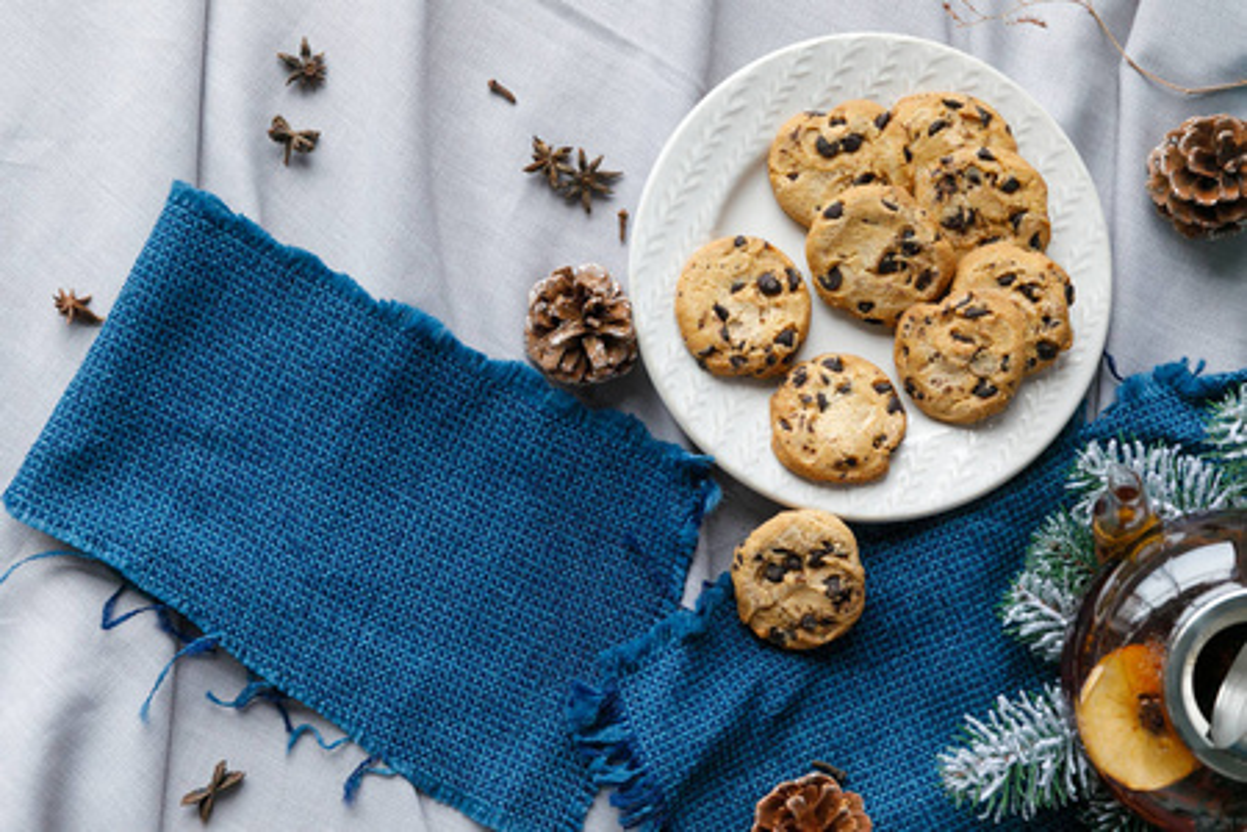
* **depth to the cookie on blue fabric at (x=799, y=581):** 778 millimeters
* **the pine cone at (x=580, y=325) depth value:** 792 millimeters
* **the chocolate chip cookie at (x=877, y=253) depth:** 783 millimeters
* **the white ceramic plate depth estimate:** 813 millimeters
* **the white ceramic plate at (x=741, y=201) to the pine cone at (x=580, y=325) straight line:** 95 millimeters
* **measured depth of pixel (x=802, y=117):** 798 millimeters
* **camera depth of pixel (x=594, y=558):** 812 millimeters
